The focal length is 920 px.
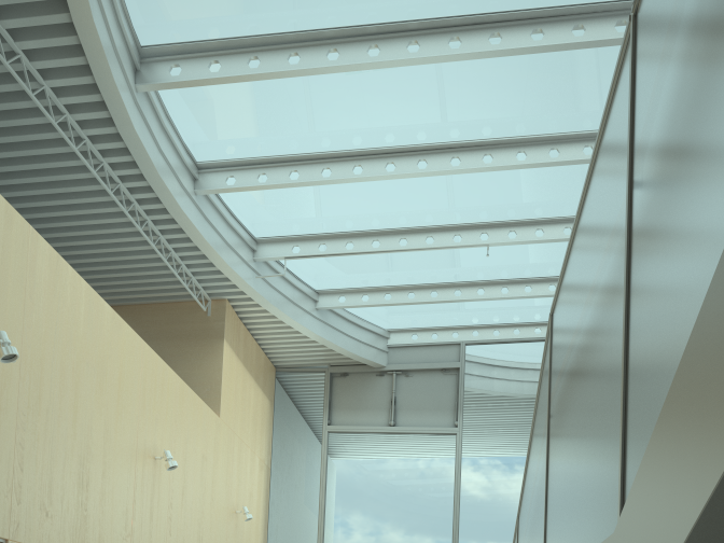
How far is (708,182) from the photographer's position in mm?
1260

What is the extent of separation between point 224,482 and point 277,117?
4.28 m

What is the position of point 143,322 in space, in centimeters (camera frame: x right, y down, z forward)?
(-260, 59, 1139)

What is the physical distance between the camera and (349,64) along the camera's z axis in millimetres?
7734

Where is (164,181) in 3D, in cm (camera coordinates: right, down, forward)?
(-170, -72, 861)

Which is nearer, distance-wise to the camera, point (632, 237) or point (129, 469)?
point (632, 237)

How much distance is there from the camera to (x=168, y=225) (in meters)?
9.52

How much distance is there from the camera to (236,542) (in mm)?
11297

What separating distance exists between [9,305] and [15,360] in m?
0.51

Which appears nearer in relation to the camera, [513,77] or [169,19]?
[169,19]

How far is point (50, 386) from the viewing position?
6451 mm

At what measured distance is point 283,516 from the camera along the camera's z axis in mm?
13235

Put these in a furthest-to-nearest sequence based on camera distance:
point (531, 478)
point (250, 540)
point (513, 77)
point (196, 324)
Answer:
point (250, 540), point (196, 324), point (513, 77), point (531, 478)

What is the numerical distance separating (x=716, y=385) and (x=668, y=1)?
2.71 feet

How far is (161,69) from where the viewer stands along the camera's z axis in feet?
26.0

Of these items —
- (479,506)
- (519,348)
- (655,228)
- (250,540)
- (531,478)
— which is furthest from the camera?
(519,348)

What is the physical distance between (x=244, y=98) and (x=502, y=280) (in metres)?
4.96

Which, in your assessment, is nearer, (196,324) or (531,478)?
(531,478)

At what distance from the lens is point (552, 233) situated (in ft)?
35.4

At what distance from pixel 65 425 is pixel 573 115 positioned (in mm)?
5153

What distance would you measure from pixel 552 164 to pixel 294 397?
610 cm

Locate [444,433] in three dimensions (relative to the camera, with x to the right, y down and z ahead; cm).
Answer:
(121, 226, 1347)

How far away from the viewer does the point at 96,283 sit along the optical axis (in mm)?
10840
